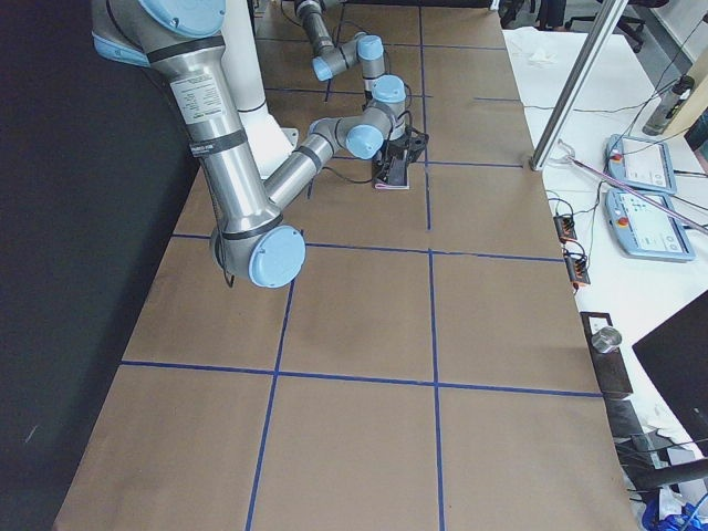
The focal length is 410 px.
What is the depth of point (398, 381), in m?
1.010
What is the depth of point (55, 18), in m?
0.824
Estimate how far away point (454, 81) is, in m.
1.757
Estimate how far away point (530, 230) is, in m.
1.280
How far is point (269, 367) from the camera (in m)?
1.029
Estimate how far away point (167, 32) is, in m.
0.558
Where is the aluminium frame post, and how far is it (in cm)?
(607, 17), 101.7 cm
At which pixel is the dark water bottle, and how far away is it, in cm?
(683, 86), 156.1 cm
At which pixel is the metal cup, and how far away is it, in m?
(605, 340), 1.079 m
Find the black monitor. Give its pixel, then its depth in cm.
(675, 354), 88.1 cm
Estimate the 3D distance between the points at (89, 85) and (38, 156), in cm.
23.5
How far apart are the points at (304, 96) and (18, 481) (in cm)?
150.3
